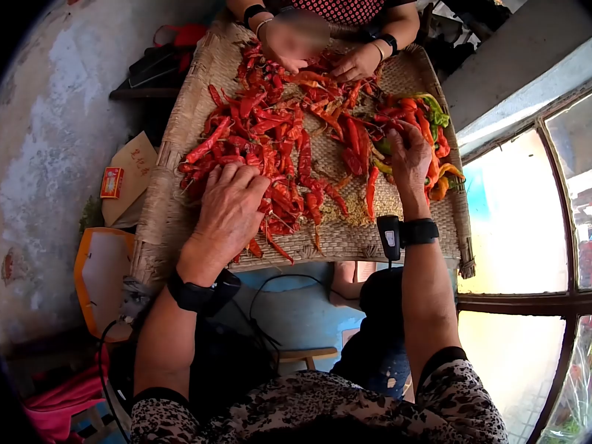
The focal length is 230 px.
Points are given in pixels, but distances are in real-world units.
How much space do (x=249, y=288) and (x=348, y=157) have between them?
0.488 metres

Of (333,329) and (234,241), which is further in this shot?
(333,329)

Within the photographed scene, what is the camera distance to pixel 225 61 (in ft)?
1.257

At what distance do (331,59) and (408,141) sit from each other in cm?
32.3

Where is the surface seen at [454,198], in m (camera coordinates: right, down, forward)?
(0.360, -0.056, 0.427)

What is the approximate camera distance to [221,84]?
1.262ft

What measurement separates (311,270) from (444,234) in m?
0.455

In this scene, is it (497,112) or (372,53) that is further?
(497,112)

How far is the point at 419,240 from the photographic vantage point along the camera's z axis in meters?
0.293

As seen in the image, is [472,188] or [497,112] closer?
[497,112]

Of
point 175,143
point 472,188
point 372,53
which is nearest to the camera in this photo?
point 175,143

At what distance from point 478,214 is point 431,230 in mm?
782

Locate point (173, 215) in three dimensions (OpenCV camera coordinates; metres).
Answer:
(-0.182, -0.010, 0.301)

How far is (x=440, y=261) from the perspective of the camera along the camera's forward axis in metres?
0.280

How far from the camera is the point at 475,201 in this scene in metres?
0.791

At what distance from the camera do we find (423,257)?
0.287m

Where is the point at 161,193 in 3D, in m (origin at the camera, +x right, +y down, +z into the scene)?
(-0.187, -0.041, 0.274)

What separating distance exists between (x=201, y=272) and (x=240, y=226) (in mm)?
68

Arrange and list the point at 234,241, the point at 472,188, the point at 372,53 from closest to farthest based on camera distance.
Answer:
the point at 234,241 < the point at 372,53 < the point at 472,188

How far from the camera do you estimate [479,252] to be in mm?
733

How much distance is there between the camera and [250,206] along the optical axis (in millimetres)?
257

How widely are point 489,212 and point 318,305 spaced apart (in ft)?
2.646

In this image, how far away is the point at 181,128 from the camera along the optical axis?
30.0cm
